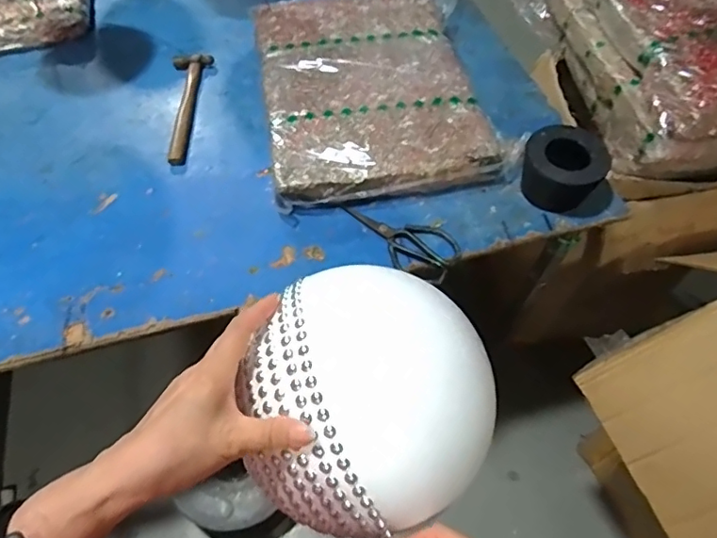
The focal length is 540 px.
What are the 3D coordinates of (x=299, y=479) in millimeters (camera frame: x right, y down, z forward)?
(-38, 132, 341)

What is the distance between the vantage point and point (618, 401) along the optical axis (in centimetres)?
80.6

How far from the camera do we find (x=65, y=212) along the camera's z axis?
2.708 ft

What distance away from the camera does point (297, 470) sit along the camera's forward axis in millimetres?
339

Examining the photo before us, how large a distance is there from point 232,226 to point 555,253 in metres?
0.563

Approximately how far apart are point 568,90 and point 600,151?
0.508 meters

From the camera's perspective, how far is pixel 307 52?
97.3cm

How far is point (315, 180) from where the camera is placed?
794 mm

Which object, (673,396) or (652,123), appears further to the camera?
(652,123)

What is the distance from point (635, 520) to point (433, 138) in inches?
38.16

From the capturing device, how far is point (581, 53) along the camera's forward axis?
1024mm

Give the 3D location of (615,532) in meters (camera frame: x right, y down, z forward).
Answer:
(0.566, 0.581, 1.229)

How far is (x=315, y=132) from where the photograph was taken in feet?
2.762

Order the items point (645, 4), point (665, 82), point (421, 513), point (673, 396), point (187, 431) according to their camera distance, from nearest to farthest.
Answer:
point (187, 431)
point (421, 513)
point (673, 396)
point (665, 82)
point (645, 4)

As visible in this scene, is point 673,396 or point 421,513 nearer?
point 421,513

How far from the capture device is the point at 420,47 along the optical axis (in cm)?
97.7

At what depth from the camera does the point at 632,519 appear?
121.6cm

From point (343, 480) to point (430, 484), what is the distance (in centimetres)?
5.8

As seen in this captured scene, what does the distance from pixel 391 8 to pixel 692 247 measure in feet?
2.412

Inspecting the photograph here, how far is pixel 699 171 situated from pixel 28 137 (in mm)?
1171

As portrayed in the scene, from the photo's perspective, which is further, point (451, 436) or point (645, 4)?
point (645, 4)

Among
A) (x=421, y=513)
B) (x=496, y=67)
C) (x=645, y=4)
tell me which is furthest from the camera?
(x=496, y=67)

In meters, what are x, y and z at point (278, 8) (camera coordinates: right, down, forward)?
(-0.162, -0.526, 1.065)
